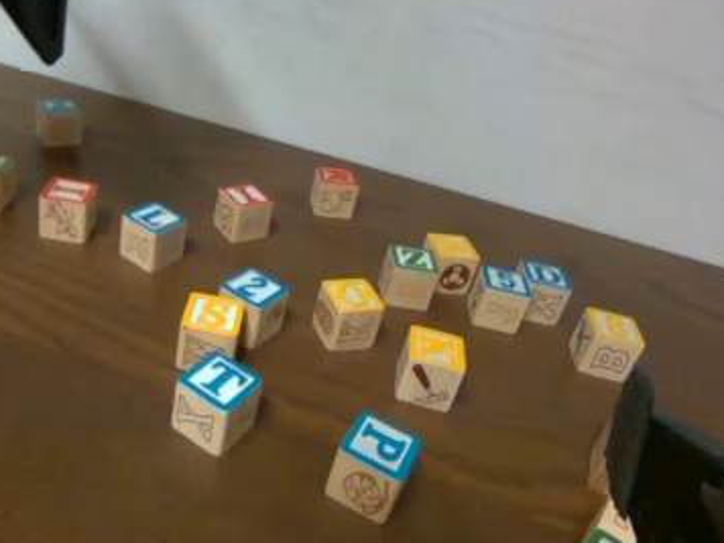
Prompt: What's the distance from the claw tips to the pale block at <609, 344>, in centimeters? Roughly is fine. Tell me briefly.
Response: Something like 37 cm.

Prompt: Where does the cube at <251, 285> sit, left or right, with respect to the gripper? Tell me briefly.
Response: left

Prompt: Along the tool's pointing axis, how far past the tip is the cube at <251, 285>, in centimeters? Roughly is fine. Tell me briefly.
Response: It's 26 cm.

